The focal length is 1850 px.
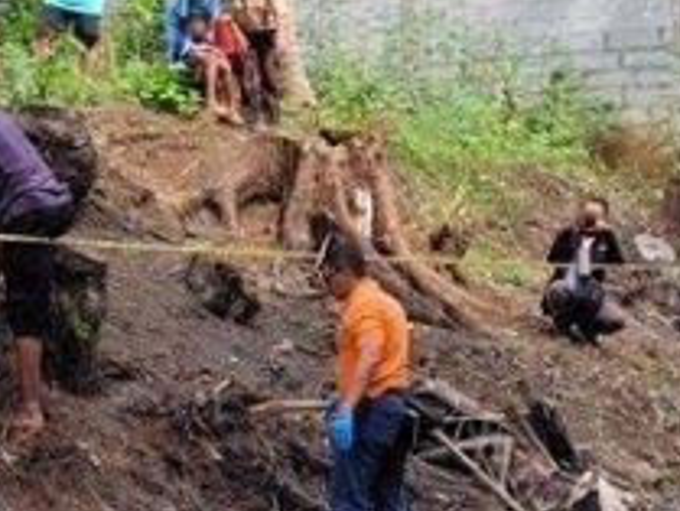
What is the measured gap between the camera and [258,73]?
13611 millimetres

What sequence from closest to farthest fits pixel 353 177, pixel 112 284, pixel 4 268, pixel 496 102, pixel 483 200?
pixel 4 268
pixel 112 284
pixel 353 177
pixel 483 200
pixel 496 102

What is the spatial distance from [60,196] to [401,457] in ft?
5.98

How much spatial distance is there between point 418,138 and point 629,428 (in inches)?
189

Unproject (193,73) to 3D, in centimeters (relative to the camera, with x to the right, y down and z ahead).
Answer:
(-108, -133, 1367)

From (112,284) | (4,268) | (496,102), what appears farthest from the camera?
(496,102)

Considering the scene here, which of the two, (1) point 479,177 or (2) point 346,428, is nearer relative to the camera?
(2) point 346,428

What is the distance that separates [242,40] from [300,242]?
222 centimetres

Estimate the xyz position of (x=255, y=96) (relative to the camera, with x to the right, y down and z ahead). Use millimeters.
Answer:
(-622, -1162, 13631)

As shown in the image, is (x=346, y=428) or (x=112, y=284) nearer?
(x=346, y=428)

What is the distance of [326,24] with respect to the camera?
19772 millimetres

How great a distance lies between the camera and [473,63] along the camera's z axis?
63.8ft

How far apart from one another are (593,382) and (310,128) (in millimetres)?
2980

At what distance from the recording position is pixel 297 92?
1482 cm

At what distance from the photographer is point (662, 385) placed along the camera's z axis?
13.0 meters

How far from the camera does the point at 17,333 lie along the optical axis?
7.66 meters

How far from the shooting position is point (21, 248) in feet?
24.8

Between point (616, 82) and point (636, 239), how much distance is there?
287cm

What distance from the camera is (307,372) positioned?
9.83 metres

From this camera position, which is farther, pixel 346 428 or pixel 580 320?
pixel 580 320

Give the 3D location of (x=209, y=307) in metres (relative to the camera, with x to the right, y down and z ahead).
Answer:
(-0.71, 0.29, 10.14)

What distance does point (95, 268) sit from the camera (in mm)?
8292

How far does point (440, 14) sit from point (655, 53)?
2.32 metres
